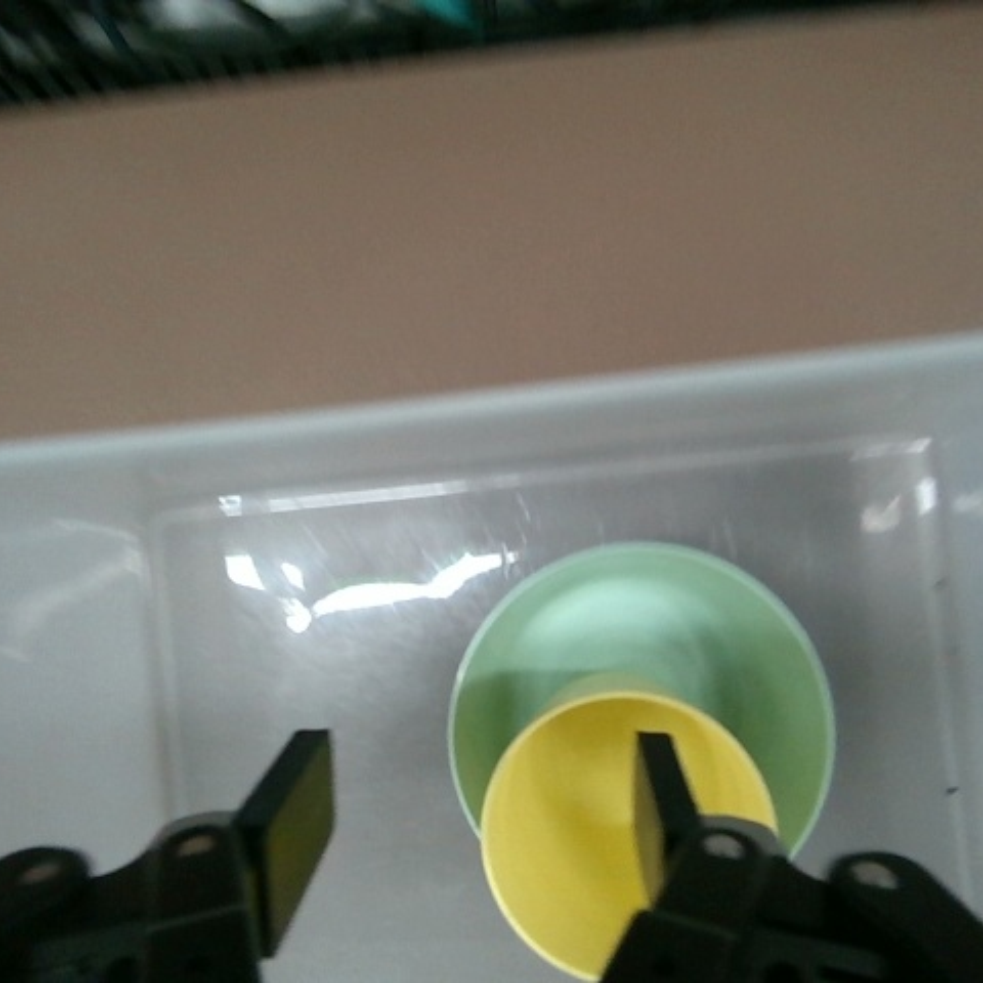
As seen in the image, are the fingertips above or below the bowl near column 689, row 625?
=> In the image, the fingertips are below the bowl near column 689, row 625.
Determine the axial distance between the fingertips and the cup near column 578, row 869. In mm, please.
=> Still 76 mm.
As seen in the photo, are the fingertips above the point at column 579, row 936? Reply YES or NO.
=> YES.
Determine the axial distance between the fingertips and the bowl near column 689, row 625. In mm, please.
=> Still 126 mm.
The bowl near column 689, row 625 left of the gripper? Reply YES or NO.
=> NO
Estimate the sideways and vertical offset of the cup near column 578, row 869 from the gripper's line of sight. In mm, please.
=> Just 25 mm to the right and 59 mm down.
